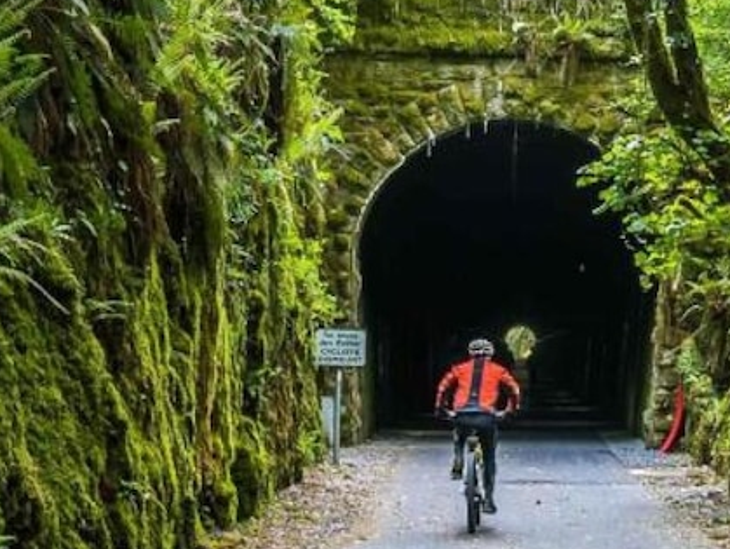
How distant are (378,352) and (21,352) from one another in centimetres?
1962

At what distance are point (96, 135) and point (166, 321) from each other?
1.78 meters

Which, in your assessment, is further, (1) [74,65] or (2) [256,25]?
(2) [256,25]

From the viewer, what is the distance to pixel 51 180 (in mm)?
8611

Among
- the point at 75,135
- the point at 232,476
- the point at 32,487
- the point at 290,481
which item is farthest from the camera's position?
the point at 290,481

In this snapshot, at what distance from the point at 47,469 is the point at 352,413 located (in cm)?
1383

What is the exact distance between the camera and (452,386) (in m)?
13.1

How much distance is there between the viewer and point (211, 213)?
11197 millimetres

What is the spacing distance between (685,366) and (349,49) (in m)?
6.53

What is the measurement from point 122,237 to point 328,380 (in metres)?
10.6

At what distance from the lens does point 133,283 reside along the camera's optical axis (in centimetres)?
976

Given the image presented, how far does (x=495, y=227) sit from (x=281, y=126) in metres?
20.0

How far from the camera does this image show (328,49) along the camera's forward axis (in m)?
20.4

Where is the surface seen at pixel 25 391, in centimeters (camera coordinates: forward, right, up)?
(785, -178, -61)

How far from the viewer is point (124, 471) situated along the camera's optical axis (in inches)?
360

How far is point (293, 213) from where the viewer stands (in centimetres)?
1664

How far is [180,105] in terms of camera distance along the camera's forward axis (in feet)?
34.0

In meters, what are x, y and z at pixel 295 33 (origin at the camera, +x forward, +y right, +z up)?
(14.54, -0.69, 2.41)

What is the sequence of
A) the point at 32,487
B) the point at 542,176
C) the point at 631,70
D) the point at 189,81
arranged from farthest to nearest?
the point at 542,176 → the point at 631,70 → the point at 189,81 → the point at 32,487

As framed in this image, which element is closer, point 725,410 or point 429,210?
point 725,410

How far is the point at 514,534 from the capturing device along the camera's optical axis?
12.2 metres

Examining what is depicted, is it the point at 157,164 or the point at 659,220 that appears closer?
the point at 157,164

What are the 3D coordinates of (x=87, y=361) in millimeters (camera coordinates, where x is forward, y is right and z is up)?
(8718, -1615, -508)
